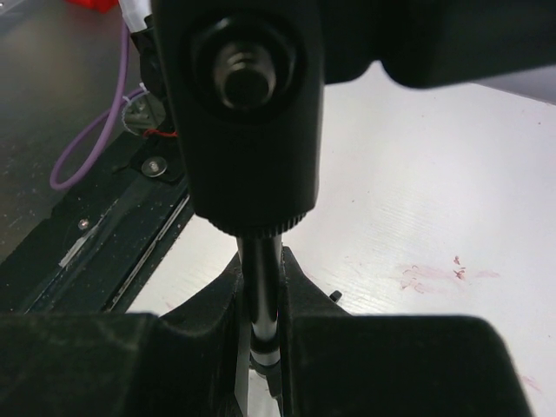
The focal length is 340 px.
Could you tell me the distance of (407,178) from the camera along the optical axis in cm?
40.8

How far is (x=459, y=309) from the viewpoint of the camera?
0.326 m

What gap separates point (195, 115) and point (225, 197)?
0.058 feet

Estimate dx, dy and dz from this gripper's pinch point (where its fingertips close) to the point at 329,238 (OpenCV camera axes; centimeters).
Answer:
(5.9, 1.0, 21.8)

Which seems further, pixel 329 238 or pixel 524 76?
pixel 524 76

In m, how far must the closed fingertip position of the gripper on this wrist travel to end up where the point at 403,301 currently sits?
0.232

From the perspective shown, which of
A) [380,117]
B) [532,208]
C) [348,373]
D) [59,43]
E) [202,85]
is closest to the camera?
[348,373]

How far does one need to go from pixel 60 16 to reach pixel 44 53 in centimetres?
10.4

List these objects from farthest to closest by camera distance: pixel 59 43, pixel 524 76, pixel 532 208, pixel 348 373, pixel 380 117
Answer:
pixel 59 43 > pixel 524 76 > pixel 380 117 > pixel 532 208 > pixel 348 373

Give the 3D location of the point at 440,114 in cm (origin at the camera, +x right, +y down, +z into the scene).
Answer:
(21.9, -13.2, 46.5)

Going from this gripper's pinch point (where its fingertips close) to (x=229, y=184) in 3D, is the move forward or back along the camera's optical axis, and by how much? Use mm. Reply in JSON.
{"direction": "back", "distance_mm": 81}

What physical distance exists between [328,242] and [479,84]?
358mm

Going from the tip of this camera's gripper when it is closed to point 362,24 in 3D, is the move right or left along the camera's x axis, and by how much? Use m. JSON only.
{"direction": "right", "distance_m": 0.020}

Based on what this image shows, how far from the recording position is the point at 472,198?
392 millimetres

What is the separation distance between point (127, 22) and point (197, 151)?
32.5cm

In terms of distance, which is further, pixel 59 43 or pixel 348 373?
pixel 59 43

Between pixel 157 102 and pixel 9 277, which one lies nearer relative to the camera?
pixel 9 277

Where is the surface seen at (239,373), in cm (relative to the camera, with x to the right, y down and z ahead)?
(-1.1, 4.5, 9.3)

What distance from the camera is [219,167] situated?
6.6 centimetres

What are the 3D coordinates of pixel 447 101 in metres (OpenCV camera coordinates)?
(0.237, -0.154, 0.478)

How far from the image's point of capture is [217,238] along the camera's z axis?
36.7 cm

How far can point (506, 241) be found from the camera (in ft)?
1.192

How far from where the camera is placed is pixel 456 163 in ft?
1.376

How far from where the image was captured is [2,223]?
0.375m

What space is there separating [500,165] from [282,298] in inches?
16.96

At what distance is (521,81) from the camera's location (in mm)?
517

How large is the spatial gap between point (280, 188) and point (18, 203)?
440mm
